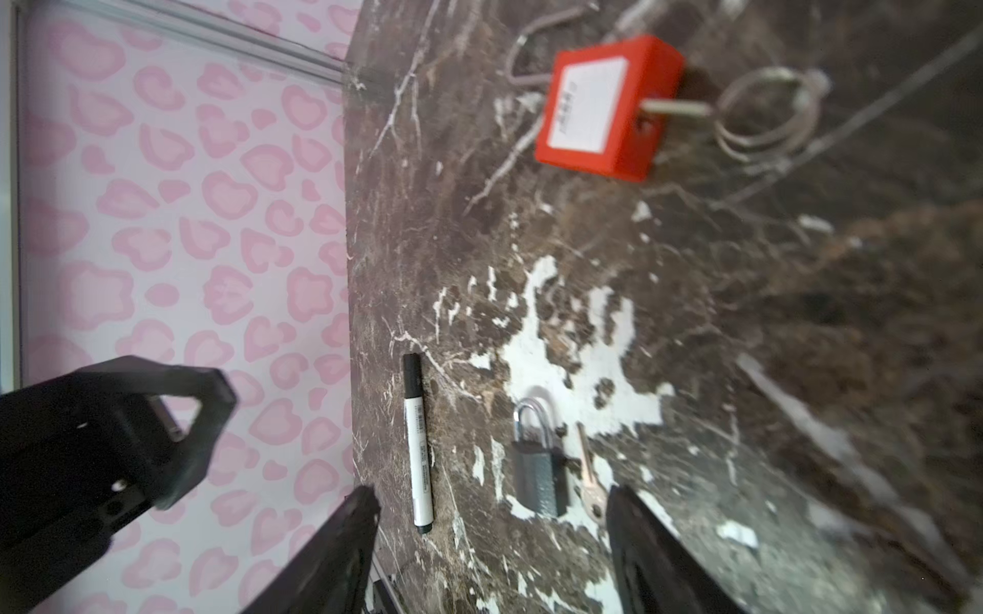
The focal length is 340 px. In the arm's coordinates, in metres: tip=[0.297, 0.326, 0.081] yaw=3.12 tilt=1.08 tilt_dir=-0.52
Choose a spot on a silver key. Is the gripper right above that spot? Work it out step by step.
Silver key: at (592, 491)
Going straight down, the gripper lands at: (644, 445)
Gap right in the image ≈ -0.024 m
Gap up in the image ≈ -0.028 m
Image right, in the arm's axes = (cos(yaw), sin(yaw)) = (cos(3.12), sin(3.12)) = (-1.000, 0.022)
Image up, in the arm's axes = (-sin(yaw), cos(yaw)) = (-0.022, -1.000)
Move = gap right × image right + gap up × image up = -0.024 × (-1.000, 0.022) + (-0.028) × (-0.022, -1.000) = (0.025, 0.027) m
New position = tip + move = (0.297, 0.326) + (0.025, 0.027) = (0.322, 0.353) m
Length of the move = √(0.025² + 0.027²) = 0.037 m
Lined up (within 0.02 m)? 0.037 ≥ 0.02, so no
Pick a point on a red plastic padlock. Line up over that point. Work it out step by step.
Red plastic padlock: at (595, 137)
Going straight down, the gripper lands at: (644, 445)
Gap right in the image ≈ -0.006 m
Gap up in the image ≈ 0.107 m
Image right, in the arm's axes = (cos(yaw), sin(yaw)) = (cos(3.12), sin(3.12)) = (-1.000, 0.022)
Image up, in the arm's axes = (-sin(yaw), cos(yaw)) = (-0.022, -1.000)
Move = gap right × image right + gap up × image up = -0.006 × (-1.000, 0.022) + 0.107 × (-0.022, -1.000) = (0.004, -0.107) m
New position = tip + move = (0.297, 0.326) + (0.004, -0.107) = (0.301, 0.219) m
Length of the move = √(0.004² + (-0.107)²) = 0.107 m
Lined up to begin with (within 0.02 m)? 0.107 ≥ 0.02, so no
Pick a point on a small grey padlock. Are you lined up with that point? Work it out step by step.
Small grey padlock: at (537, 459)
Going straight down, the gripper lands at: (644, 445)
Gap right in the image ≈ -0.048 m
Gap up in the image ≈ -0.020 m
Image right, in the arm's axes = (cos(yaw), sin(yaw)) = (cos(3.12), sin(3.12)) = (-1.000, 0.022)
Image up, in the arm's axes = (-sin(yaw), cos(yaw)) = (-0.022, -1.000)
Move = gap right × image right + gap up × image up = -0.048 × (-1.000, 0.022) + (-0.020) × (-0.022, -1.000) = (0.048, 0.019) m
New position = tip + move = (0.297, 0.326) + (0.048, 0.019) = (0.345, 0.345) m
Length of the move = √(0.048² + 0.019²) = 0.052 m
Lined up (within 0.02 m)? 0.052 ≥ 0.02, so no
